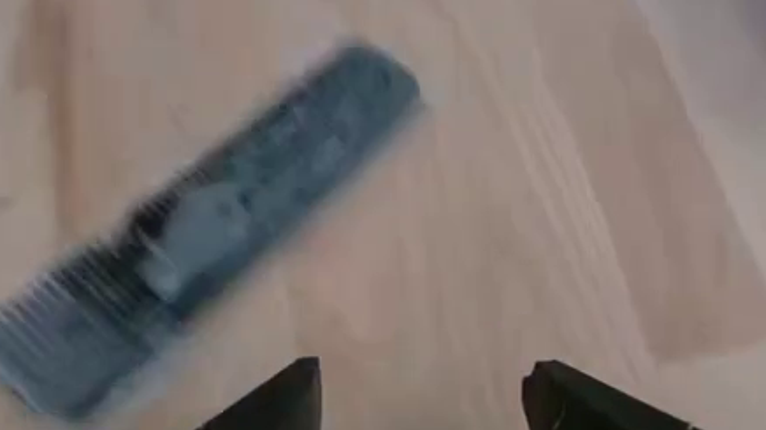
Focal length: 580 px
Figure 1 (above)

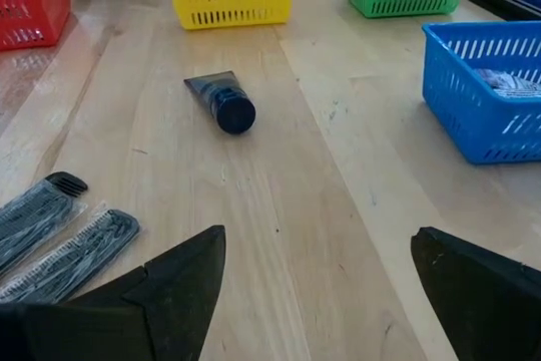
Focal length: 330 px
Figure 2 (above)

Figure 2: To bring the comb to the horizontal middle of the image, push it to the right.
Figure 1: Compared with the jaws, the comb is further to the left in the image.
